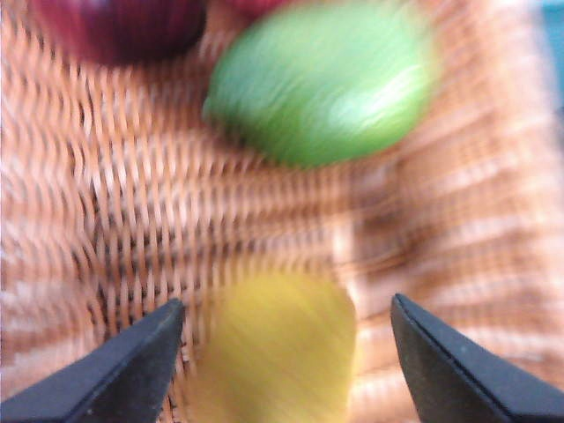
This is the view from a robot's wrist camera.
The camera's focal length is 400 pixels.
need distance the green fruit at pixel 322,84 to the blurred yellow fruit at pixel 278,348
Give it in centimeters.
About 8.2 centimeters.

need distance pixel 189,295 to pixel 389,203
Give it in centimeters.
About 9.3 centimeters.

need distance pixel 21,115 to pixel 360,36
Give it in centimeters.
About 11.8 centimeters.

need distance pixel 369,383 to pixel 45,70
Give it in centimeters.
About 17.6 centimeters.

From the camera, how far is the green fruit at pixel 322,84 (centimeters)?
About 12.6 centimeters.

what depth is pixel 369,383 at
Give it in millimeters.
About 163 millimeters.

